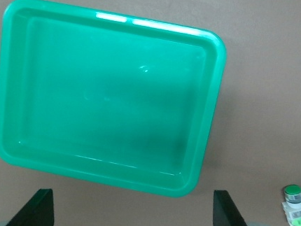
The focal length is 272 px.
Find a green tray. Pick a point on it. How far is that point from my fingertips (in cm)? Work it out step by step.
Where the fingertips would meet: at (134, 195), depth ≈ 16.4 cm
Green tray: at (107, 104), depth ≈ 44.0 cm
Ahead = object depth - fingertip depth = 44.0 - 16.4 = 27.6 cm
Right of the fingertips ≈ -6.1 cm
Down from the fingertips ≈ -4.4 cm
Straight-line distance = √(ahead² + right² + down²) = √(27.6² + (-6.1)² + (-4.4)²) = 28.6 cm
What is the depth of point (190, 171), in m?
0.425
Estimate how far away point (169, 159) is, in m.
0.450
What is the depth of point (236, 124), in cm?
43.4
